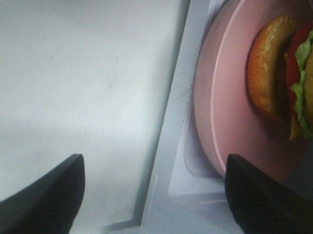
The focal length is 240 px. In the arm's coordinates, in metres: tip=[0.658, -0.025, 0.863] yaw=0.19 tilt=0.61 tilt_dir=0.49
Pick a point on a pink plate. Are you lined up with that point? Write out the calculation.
Pink plate: at (234, 97)
Going straight down, the gripper lands at: (81, 121)
Error right in the image ≈ 0.145 m
Error up in the image ≈ 0.016 m
Image right, in the arm's axes = (cos(yaw), sin(yaw)) = (cos(0.19), sin(0.19)) = (0.982, 0.189)
Image up, in the arm's axes = (-sin(yaw), cos(yaw)) = (-0.189, 0.982)
Move = error right · image right + error up · image up = 0.145 · (0.982, 0.189) + 0.016 · (-0.189, 0.982) = (0.139, 0.043) m
Target = tip + move = (0.658, -0.025) + (0.139, 0.043) = (0.797, 0.018) m
Length of the move = √(0.139² + 0.043²) = 0.145 m
Lined up (within 0.02 m)? 0.145 ≥ 0.02, so no
